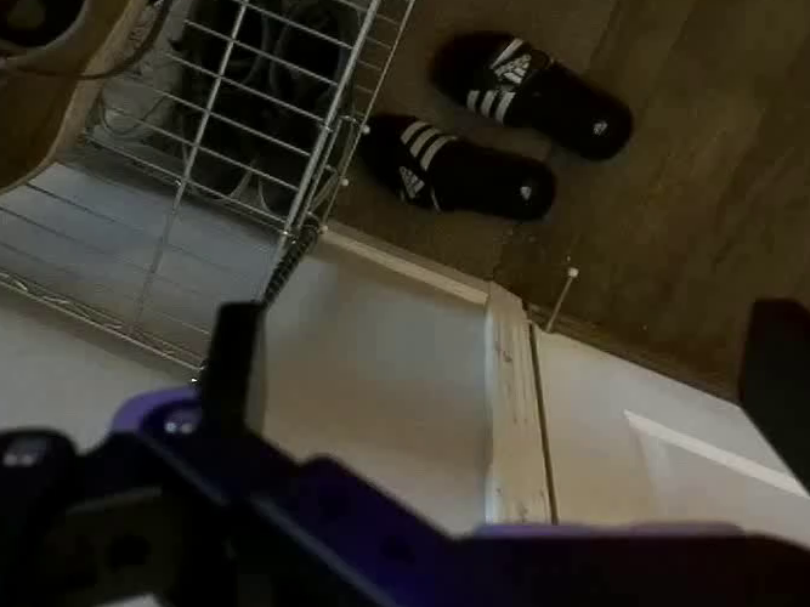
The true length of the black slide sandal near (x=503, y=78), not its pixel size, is 257 mm.
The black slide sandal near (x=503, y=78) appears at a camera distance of 1101 mm.
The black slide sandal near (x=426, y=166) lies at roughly 1129 mm from the camera.
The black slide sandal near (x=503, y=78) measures 91 mm across.
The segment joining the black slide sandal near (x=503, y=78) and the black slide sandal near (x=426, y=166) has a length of 144 mm.
